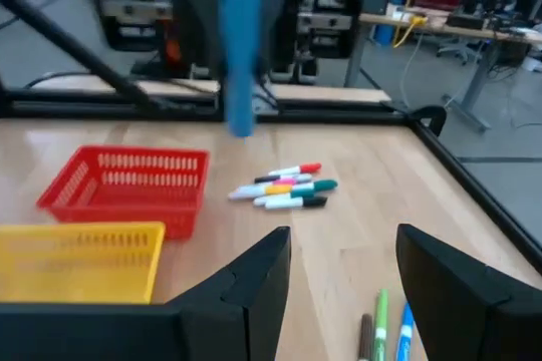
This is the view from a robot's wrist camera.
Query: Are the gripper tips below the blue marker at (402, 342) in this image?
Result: No.
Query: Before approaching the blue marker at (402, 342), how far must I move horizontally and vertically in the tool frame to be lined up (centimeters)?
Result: It's 7.7 cm right and 19.4 cm down in the gripper's frame.
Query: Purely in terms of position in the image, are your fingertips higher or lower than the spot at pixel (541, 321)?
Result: In the image, the fingertips appear higher than the spot at pixel (541, 321).
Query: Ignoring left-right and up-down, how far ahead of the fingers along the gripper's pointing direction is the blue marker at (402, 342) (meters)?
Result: Roughly 0.138 m ahead of the tips.
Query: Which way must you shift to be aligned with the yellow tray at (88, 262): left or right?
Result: From what I can see, left.
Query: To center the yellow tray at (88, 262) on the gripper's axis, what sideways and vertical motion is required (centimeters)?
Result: It's 22.9 cm left and 12.9 cm down.
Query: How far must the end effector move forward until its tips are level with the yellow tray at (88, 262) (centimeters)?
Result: The yellow tray at (88, 262) is 17.2 cm ahead.
